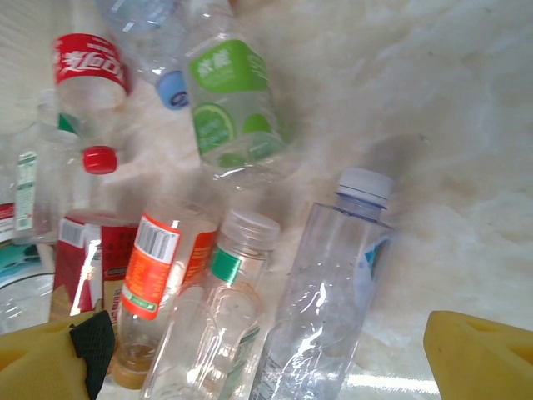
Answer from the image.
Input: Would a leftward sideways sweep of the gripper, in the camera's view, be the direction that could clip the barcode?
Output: Yes.
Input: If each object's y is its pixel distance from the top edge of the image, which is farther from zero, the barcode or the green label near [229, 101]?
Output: The barcode.
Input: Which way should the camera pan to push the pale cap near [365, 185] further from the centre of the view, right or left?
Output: Left.
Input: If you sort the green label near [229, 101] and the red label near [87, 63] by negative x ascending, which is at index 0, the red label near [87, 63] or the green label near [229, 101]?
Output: The green label.
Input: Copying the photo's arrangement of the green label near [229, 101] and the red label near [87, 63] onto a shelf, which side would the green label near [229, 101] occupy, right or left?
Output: Right.
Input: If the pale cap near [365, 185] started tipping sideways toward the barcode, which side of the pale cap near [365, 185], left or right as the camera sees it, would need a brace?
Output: Left.
